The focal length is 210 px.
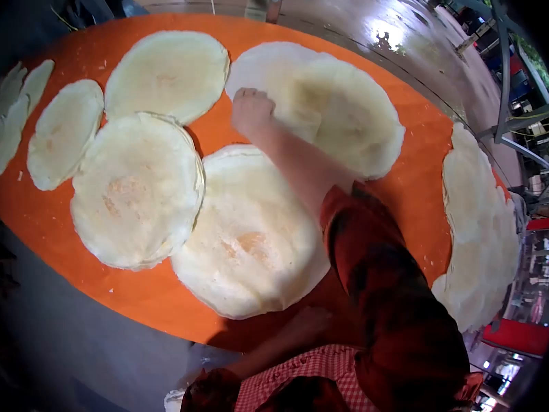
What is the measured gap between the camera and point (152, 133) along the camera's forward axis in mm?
419

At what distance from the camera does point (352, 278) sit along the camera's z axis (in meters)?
0.199

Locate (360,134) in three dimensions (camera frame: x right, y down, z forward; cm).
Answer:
(24.6, -19.9, 53.7)

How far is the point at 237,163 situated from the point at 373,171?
0.358 metres

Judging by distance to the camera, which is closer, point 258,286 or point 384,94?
point 258,286

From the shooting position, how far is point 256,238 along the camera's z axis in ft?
1.496

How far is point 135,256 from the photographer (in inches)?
15.45

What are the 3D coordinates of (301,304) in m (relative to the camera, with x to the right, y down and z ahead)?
(0.067, 0.235, 0.464)

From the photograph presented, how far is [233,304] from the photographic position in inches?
16.76

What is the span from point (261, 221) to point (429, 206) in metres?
0.602

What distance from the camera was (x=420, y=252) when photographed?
1.914 ft

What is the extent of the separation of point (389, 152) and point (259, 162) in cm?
38.9

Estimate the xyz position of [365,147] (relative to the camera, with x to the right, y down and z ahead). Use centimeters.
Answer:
(25.4, -16.2, 53.1)

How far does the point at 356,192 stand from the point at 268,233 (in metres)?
0.270

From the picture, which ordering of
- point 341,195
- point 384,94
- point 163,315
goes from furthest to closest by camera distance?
point 384,94 > point 163,315 > point 341,195

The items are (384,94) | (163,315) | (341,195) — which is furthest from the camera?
(384,94)

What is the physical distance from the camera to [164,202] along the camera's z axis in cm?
41.1

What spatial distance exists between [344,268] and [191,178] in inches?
13.73

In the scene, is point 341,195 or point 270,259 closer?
point 341,195

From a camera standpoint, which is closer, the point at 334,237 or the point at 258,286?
the point at 334,237

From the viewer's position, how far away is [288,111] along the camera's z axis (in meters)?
0.482

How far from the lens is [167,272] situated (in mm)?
403

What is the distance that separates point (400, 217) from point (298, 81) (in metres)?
0.502
